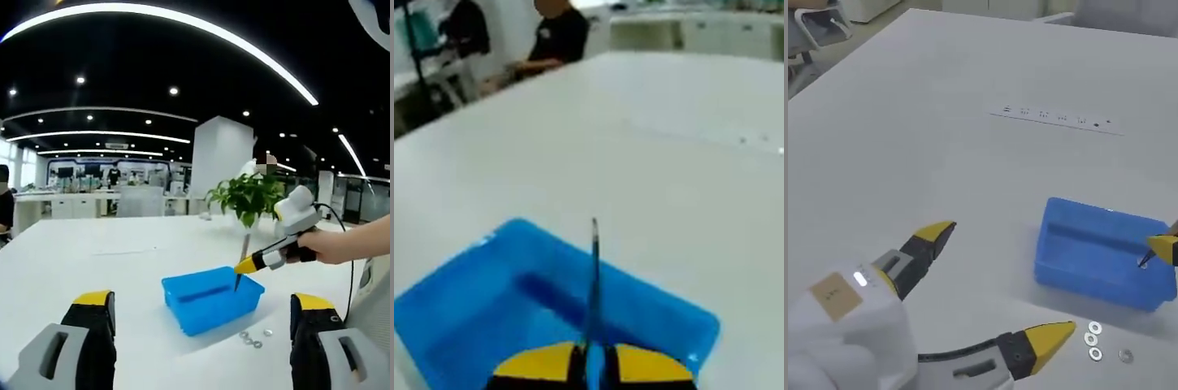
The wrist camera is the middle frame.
Say the depth of the container at (x=533, y=308).
Approx. 9.1 inches.
I'd like to know the distance between point (x=694, y=193) and the container at (x=533, y=308).
Approx. 7.7 inches.
Which of these two is further from the camera: point (x=770, y=191), point (x=668, y=104)?
Point (x=668, y=104).
distance from camera to point (x=474, y=109)?
Approx. 29.9 inches.
I want to know how far point (x=694, y=193) is from the camera.
Approx. 12.8 inches.
Roughly how much farther back than point (x=554, y=216) is point (x=557, y=3)?
Approx. 55.4 inches.
